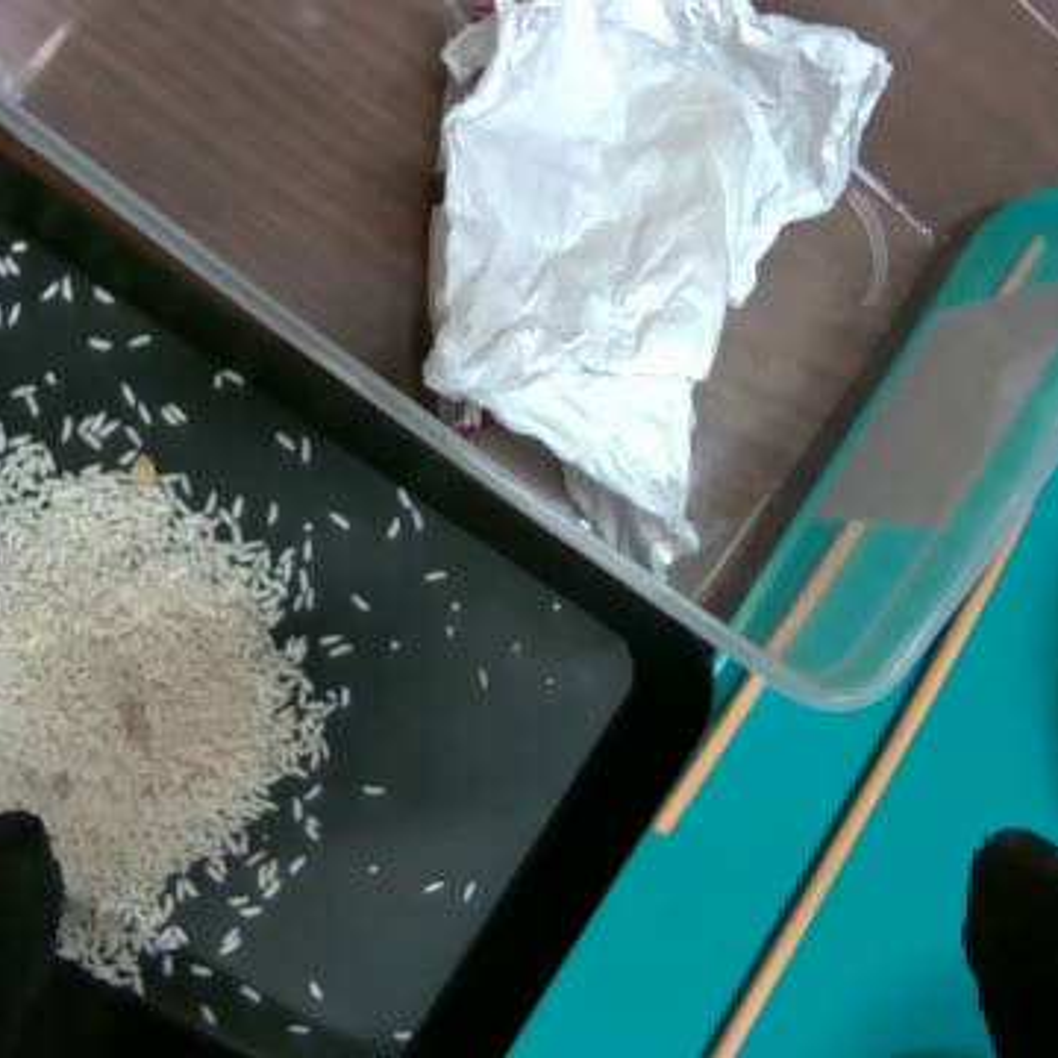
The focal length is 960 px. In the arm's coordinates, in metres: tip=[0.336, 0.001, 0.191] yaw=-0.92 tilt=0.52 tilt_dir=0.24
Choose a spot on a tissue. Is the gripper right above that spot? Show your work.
Tissue: pixel (662, 116)
Where the gripper would land: (376, 653)
Error right in the picture: about 0.072 m
Error up in the picture: about 0.149 m
Picture right, in the arm's axes = (cos(yaw), sin(yaw)) = (cos(-0.92), sin(-0.92)) = (0.606, -0.796)
Picture up, in the arm's axes = (-sin(yaw), cos(yaw)) = (0.796, 0.606)
Move = error right * picture right + error up * picture up = 0.072 * (0.606, -0.796) + 0.149 * (0.796, 0.606) = (0.162, 0.033) m
Target = tip + move = (0.336, 0.001) + (0.162, 0.033) = (0.498, 0.034) m
Distance to move = sqrt(0.162^2 + 0.033^2) = 0.165 m
Lined up (within 0.02 m)? 0.165 >= 0.02, so no
